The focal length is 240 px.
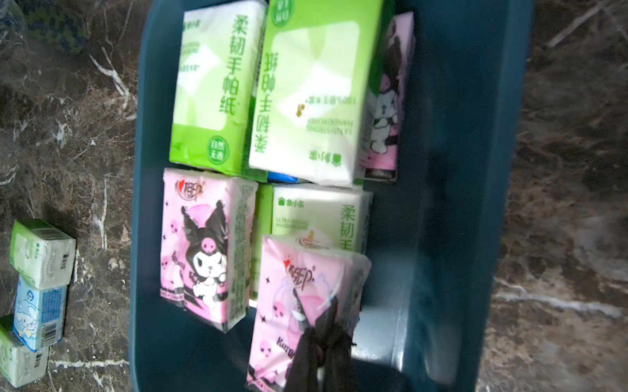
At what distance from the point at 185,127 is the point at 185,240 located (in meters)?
0.05

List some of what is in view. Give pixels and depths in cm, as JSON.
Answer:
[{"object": "lime-green pack", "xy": [211, 88], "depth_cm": 11.7}, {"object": "half-hidden pink pack", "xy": [388, 99], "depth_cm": 11.1}, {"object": "flat pink cartoon pack", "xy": [202, 245], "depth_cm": 11.9}]

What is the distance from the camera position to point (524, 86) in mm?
120

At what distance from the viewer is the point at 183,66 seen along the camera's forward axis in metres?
0.12

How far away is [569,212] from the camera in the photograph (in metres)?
0.11

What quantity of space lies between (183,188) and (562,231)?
0.19 meters

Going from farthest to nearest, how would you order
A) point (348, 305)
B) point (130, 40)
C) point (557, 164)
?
point (130, 40)
point (557, 164)
point (348, 305)

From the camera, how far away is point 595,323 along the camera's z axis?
108 millimetres

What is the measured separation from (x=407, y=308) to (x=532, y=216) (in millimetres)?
79

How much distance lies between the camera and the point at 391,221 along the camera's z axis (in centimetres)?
14.0

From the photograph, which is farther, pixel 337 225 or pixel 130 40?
pixel 130 40

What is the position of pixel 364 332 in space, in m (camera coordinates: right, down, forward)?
(0.032, 0.082, 0.148)

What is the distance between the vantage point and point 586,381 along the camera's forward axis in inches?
4.29

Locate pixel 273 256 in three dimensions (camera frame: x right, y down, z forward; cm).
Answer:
(-1.8, 2.5, 10.4)

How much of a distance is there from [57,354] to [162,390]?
0.29 meters

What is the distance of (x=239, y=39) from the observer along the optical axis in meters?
0.11

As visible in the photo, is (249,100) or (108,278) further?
(108,278)

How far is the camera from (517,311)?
12.0cm
